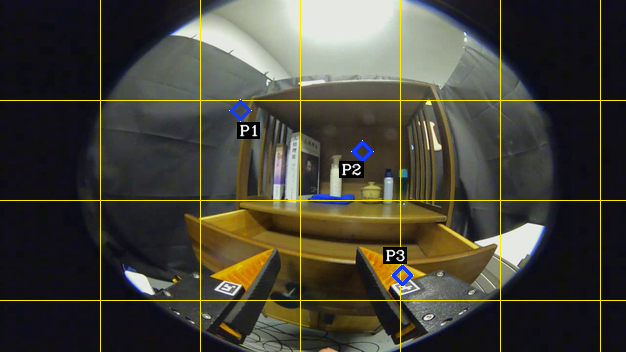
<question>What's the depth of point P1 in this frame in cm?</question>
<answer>Point P1 sits about 104.7 cm away.</answer>
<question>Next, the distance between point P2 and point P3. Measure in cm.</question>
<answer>Somewhere around 64.8 cm.</answer>
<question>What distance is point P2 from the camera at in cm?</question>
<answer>The camera is 67.1 cm from point P2.</answer>
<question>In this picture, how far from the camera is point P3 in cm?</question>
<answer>That's 8.1 cm.</answer>
